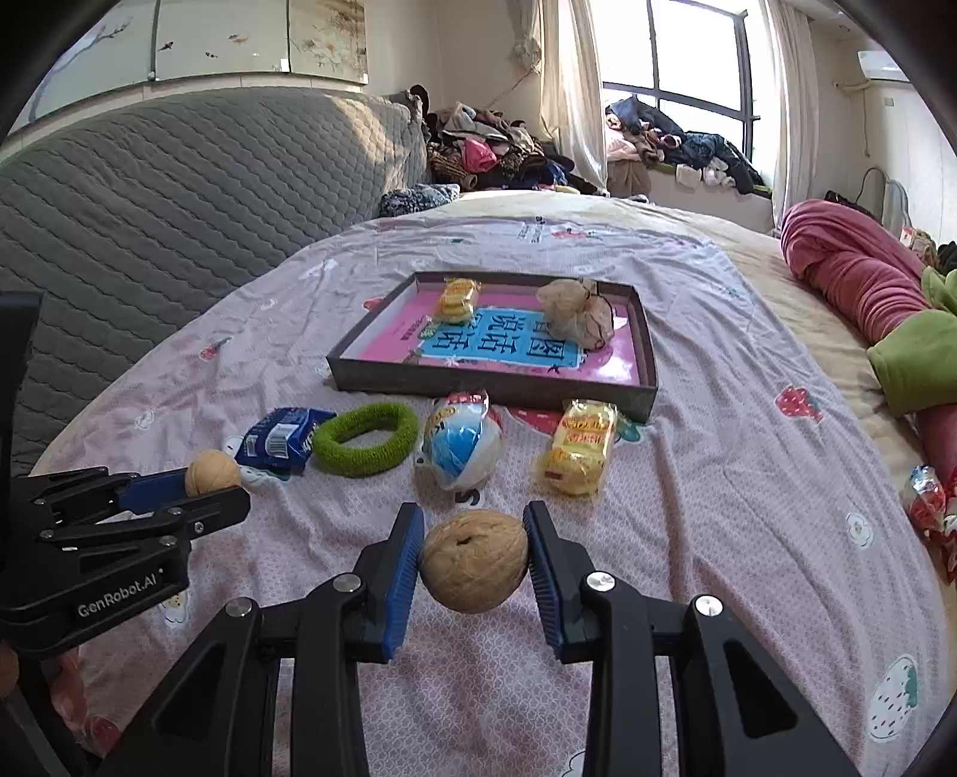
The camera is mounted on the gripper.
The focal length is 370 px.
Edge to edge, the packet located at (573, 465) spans 3.8 cm.
